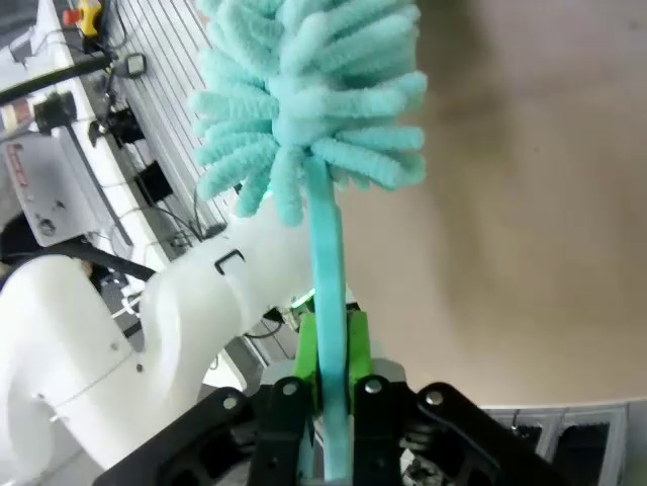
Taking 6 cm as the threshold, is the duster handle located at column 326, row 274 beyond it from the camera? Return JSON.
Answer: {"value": true}
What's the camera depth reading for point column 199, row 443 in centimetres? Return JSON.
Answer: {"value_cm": 8.2}
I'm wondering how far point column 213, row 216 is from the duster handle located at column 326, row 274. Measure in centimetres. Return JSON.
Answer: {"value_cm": 61.1}
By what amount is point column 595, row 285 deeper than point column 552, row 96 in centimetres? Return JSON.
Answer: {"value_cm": 2.5}
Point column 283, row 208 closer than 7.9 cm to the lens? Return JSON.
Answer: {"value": false}
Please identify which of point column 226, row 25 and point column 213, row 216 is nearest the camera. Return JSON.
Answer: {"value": "point column 226, row 25"}
